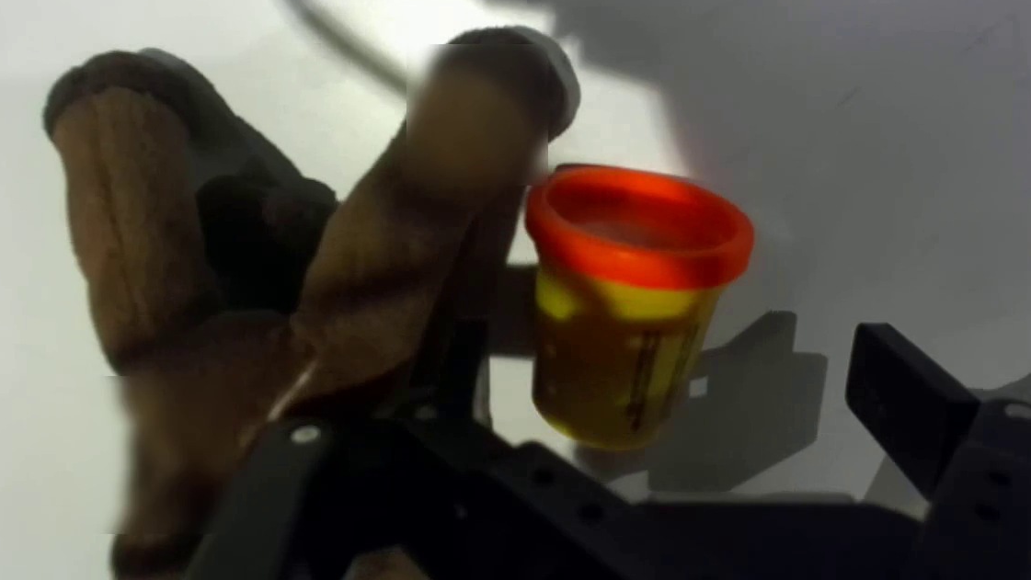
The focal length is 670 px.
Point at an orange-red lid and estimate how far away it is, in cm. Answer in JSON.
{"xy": [640, 263], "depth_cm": 13.6}
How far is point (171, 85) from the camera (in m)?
0.16
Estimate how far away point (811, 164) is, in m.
0.18
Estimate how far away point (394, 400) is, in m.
0.13
